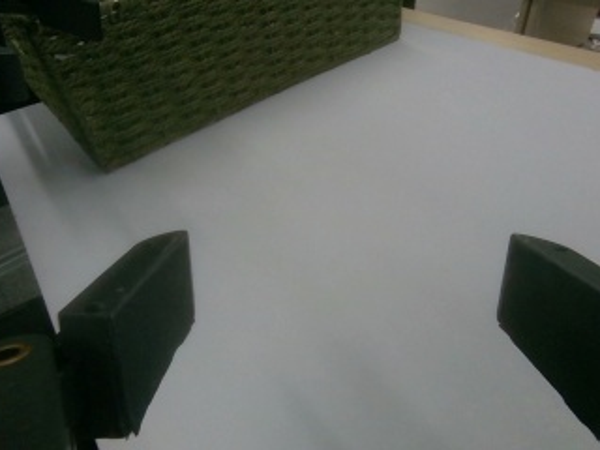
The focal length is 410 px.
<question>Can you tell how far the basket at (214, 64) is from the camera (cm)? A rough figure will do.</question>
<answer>36</answer>
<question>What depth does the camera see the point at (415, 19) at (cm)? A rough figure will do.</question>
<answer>55</answer>
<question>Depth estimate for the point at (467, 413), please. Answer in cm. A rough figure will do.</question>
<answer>18</answer>
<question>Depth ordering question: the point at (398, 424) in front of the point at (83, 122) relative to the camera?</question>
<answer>yes</answer>
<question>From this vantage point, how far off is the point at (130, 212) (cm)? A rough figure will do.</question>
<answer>31</answer>
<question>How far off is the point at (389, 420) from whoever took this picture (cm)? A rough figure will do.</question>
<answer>18</answer>
